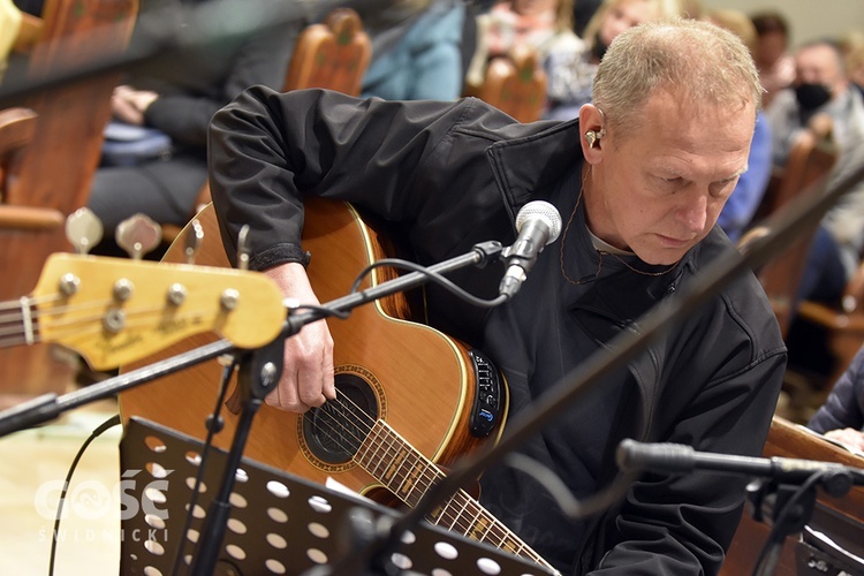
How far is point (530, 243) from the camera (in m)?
3.296
